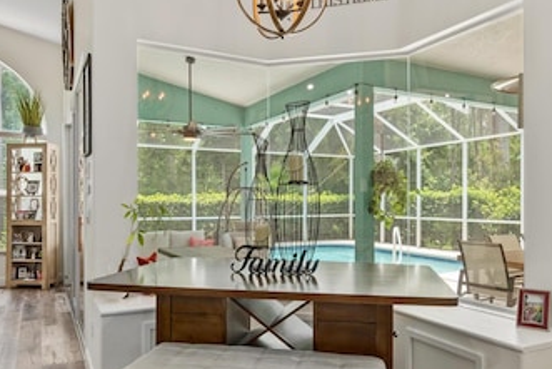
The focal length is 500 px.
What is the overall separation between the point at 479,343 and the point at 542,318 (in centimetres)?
36

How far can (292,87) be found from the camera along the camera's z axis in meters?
4.16

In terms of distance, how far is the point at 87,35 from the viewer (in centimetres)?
393

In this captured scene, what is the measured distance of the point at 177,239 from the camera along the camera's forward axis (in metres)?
3.91

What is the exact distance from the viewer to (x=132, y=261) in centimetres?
360

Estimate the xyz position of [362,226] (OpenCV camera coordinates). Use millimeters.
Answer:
(685, 334, 3909)

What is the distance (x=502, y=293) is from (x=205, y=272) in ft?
5.96

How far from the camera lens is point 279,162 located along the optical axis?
4.24 metres

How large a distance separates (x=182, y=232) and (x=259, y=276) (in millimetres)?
1830

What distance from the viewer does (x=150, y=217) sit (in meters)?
3.69

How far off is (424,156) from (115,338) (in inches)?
95.7

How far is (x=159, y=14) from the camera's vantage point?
3712mm

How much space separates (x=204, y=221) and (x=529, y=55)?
2.60m

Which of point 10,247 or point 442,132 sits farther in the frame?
point 10,247

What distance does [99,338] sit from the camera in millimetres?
3151

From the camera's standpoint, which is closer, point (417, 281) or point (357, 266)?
point (417, 281)

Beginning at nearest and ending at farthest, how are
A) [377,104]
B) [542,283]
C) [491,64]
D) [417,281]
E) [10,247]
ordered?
[417,281]
[542,283]
[491,64]
[377,104]
[10,247]

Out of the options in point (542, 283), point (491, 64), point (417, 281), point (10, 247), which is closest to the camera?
point (417, 281)

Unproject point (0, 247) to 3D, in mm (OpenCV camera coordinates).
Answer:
(-4235, 988, 7709)

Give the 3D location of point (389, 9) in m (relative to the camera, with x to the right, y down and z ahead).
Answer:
(0.85, -1.30, 3.79)

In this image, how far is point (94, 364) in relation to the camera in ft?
11.1

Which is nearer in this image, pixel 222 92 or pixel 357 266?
pixel 357 266

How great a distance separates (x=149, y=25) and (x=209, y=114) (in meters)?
0.79
